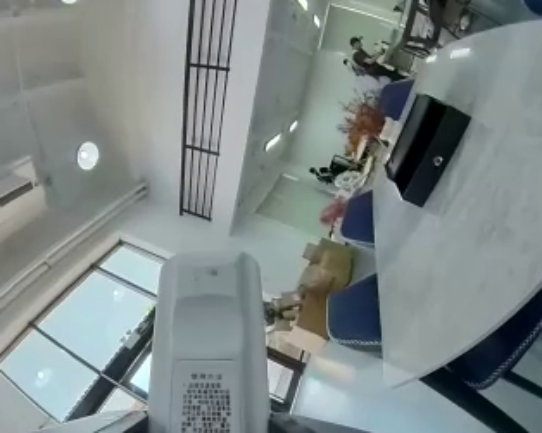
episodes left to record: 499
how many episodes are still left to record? 499 episodes
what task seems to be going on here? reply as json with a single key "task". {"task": "unclear, maybe approaching or handling the black box on the table"}
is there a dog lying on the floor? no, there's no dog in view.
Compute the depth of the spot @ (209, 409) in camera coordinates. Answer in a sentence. Measured from the camera, the spot @ (209, 409) is 8 cm away.
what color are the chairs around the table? dark blue
